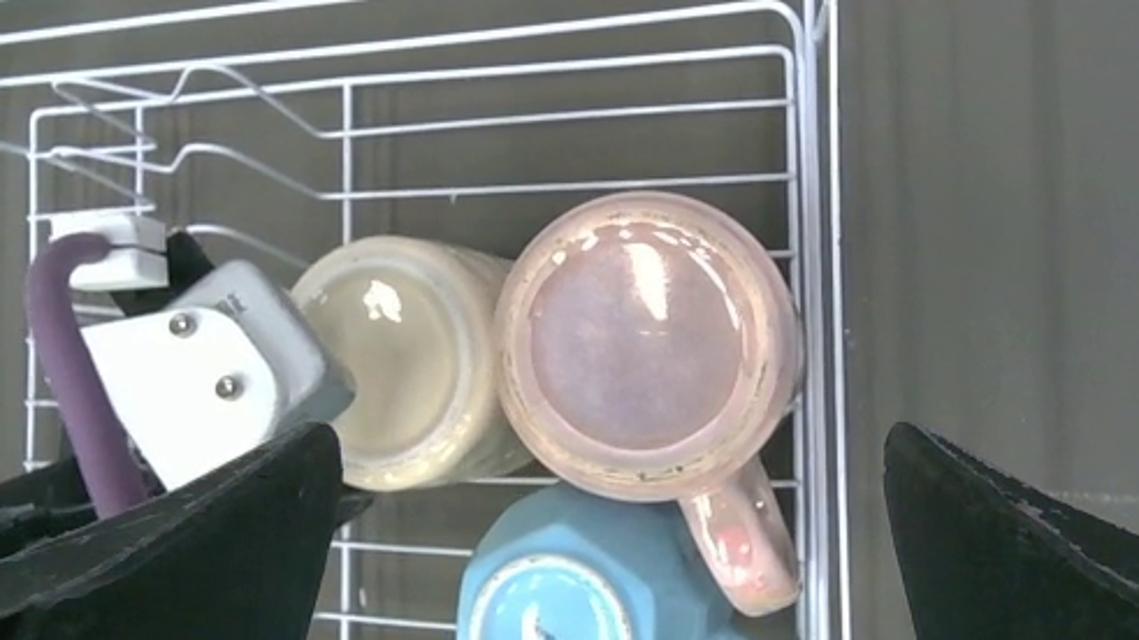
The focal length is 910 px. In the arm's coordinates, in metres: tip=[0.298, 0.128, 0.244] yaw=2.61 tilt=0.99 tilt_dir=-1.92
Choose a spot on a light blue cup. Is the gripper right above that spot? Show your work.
Light blue cup: at (595, 613)
Going straight down, the gripper lands at: (702, 427)
Gap right in the image ≈ -0.029 m
Gap up in the image ≈ -0.051 m
Image right, in the arm's axes = (cos(yaw), sin(yaw)) = (cos(2.61), sin(2.61)) = (-0.862, 0.507)
Image up, in the arm's axes = (-sin(yaw), cos(yaw)) = (-0.507, -0.862)
Move = gap right × image right + gap up × image up = -0.029 × (-0.862, 0.507) + (-0.051) × (-0.507, -0.862) = (0.051, 0.029) m
New position = tip + move = (0.298, 0.128) + (0.051, 0.029) = (0.349, 0.157) m
Length of the move = √(0.051² + 0.029²) = 0.059 m
Lined up (within 0.02 m)? 0.059 ≥ 0.02, so no
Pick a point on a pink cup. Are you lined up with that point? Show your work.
Pink cup: at (650, 339)
Going straight down, the gripper lands at: (702, 427)
Gap right in the image ≈ -0.013 m
Gap up in the image ≈ 0.022 m
Image right, in the arm's axes = (cos(yaw), sin(yaw)) = (cos(2.61), sin(2.61)) = (-0.862, 0.507)
Image up, in the arm's axes = (-sin(yaw), cos(yaw)) = (-0.507, -0.862)
Move = gap right × image right + gap up × image up = -0.013 × (-0.862, 0.507) + 0.022 × (-0.507, -0.862) = (0.000, -0.026) m
New position = tip + move = (0.298, 0.128) + (0.000, -0.026) = (0.298, 0.102) m
Length of the move = √(0.000² + (-0.026)²) = 0.026 m
Lined up (within 0.02 m)? 0.026 ≥ 0.02, so no
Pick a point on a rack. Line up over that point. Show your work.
Rack: at (455, 107)
Going straight down, the gripper lands at: (702, 427)
Gap right in the image ≈ -0.132 m
Gap up in the image ≈ 0.134 m
Image right, in the arm's axes = (cos(yaw), sin(yaw)) = (cos(2.61), sin(2.61)) = (-0.862, 0.507)
Image up, in the arm's axes = (-sin(yaw), cos(yaw)) = (-0.507, -0.862)
Move = gap right × image right + gap up × image up = -0.132 × (-0.862, 0.507) + 0.134 × (-0.507, -0.862) = (0.046, -0.182) m
New position = tip + move = (0.298, 0.128) + (0.046, -0.182) = (0.344, -0.054) m
Length of the move = √(0.046² + (-0.182)²) = 0.188 m
Lined up before the move (within 0.02 m)? 0.188 ≥ 0.02, so no
